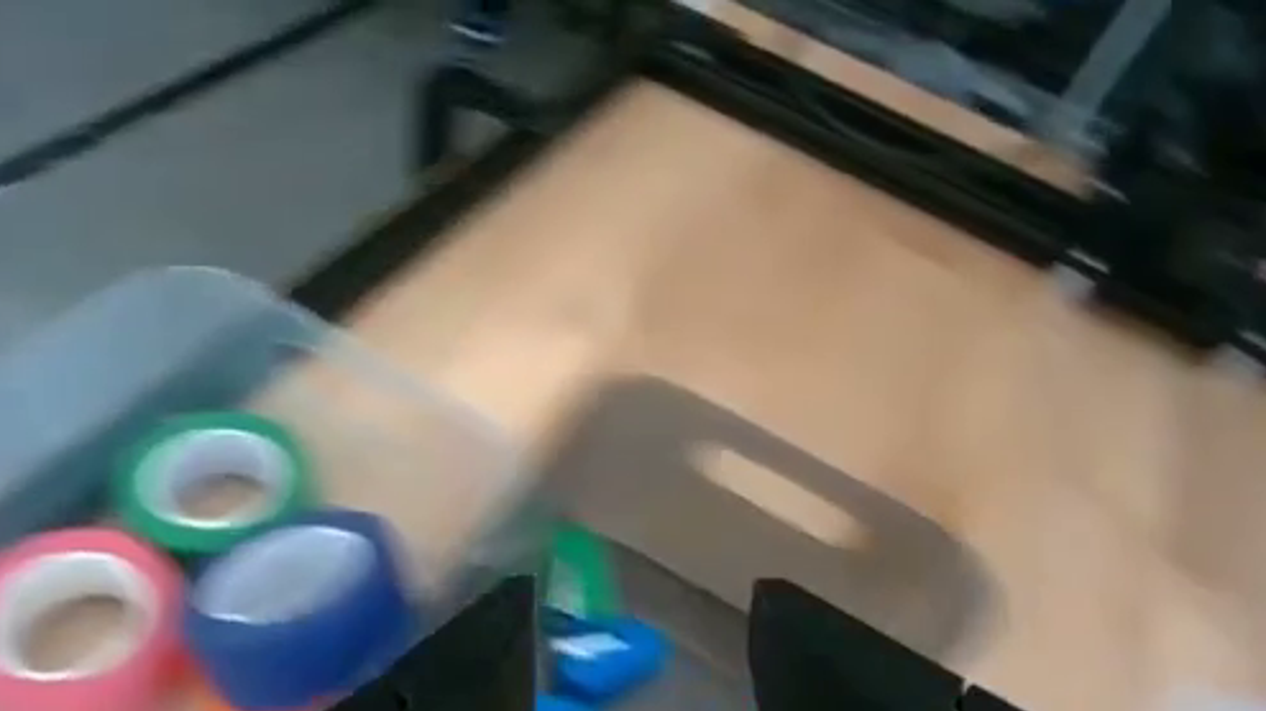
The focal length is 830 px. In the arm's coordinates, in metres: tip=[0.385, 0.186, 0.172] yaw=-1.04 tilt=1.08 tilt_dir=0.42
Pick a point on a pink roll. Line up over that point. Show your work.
Pink roll: at (67, 630)
Spot straight below the gripper: below the image
Offset right in the image ≈ -0.138 m
Offset up in the image ≈ 0.075 m
Image right, in the arm's axes = (cos(yaw), sin(yaw)) = (cos(-1.04), sin(-1.04)) = (0.506, -0.862)
Image up, in the arm's axes = (-sin(yaw), cos(yaw)) = (0.862, 0.506)
Move = offset right × image right + offset up × image up = -0.138 × (0.506, -0.862) + 0.075 × (0.862, 0.506) = (-0.005, 0.157) m
New position = tip + move = (0.385, 0.186) + (-0.005, 0.157) = (0.380, 0.343) m
Length of the move = √((-0.005)² + 0.157²) = 0.157 m
Lined up before moving (within 0.02 m)? 0.157 ≥ 0.02, so no
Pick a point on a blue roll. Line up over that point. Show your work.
Blue roll: at (297, 607)
Spot straight below the gripper: below the image
Offset right in the image ≈ -0.060 m
Offset up in the image ≈ 0.060 m
Image right, in the arm's axes = (cos(yaw), sin(yaw)) = (cos(-1.04), sin(-1.04)) = (0.506, -0.862)
Image up, in the arm's axes = (-sin(yaw), cos(yaw)) = (0.862, 0.506)
Move = offset right × image right + offset up × image up = -0.060 × (0.506, -0.862) + 0.060 × (0.862, 0.506) = (0.021, 0.082) m
New position = tip + move = (0.385, 0.186) + (0.021, 0.082) = (0.406, 0.268) m
Length of the move = √(0.021² + 0.082²) = 0.085 m
Lined up before moving (within 0.02 m)? 0.085 ≥ 0.02, so no
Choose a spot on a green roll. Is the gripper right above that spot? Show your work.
Green roll: at (213, 482)
Spot straight below the gripper: below the image
Offset right in the image ≈ -0.106 m
Offset up in the image ≈ 0.130 m
Image right, in the arm's axes = (cos(yaw), sin(yaw)) = (cos(-1.04), sin(-1.04)) = (0.506, -0.862)
Image up, in the arm's axes = (-sin(yaw), cos(yaw)) = (0.862, 0.506)
Move = offset right × image right + offset up × image up = -0.106 × (0.506, -0.862) + 0.130 × (0.862, 0.506) = (0.058, 0.157) m
New position = tip + move = (0.385, 0.186) + (0.058, 0.157) = (0.443, 0.343) m
Length of the move = √(0.058² + 0.157²) = 0.167 m
Lined up (within 0.02 m)? 0.167 ≥ 0.02, so no
